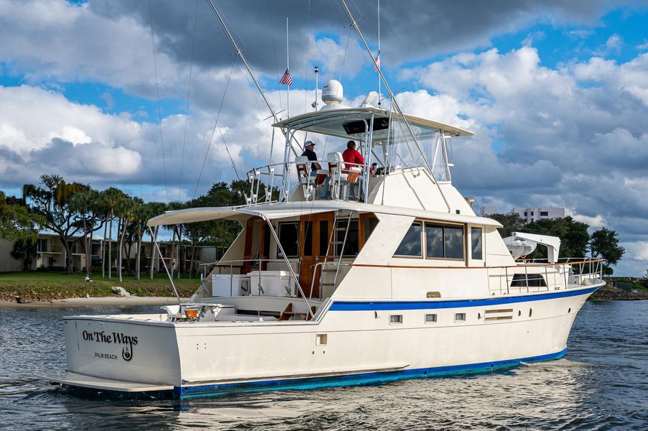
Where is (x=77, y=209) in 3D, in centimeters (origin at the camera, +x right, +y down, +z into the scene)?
(-2126, -53, 5381)

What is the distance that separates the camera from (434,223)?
1380 centimetres

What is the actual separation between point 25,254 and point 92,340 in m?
56.2

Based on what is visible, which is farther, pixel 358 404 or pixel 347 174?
pixel 347 174

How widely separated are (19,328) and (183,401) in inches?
666

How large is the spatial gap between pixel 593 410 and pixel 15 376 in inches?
459

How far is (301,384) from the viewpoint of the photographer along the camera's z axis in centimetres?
1127

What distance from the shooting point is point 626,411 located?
38.4 feet

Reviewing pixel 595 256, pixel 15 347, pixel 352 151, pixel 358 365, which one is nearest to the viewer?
pixel 358 365

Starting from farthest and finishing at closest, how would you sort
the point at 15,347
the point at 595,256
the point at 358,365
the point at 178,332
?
the point at 595,256 > the point at 15,347 > the point at 358,365 > the point at 178,332

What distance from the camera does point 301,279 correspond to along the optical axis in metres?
13.1

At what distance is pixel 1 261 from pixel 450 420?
59.3 metres

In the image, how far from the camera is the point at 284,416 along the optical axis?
9.85 meters

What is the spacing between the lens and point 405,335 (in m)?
12.5

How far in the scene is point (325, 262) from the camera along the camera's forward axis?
12.4 metres

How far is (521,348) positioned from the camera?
584 inches

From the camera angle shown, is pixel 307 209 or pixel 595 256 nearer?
pixel 307 209

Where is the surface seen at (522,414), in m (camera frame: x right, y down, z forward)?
(3.50, 3.51, 11.00)

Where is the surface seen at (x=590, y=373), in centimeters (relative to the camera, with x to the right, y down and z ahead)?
(654, 388, 1536)

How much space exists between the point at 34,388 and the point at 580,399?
10586 mm

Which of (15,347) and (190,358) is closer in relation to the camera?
(190,358)

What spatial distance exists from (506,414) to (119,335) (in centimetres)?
678

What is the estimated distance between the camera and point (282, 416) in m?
9.84
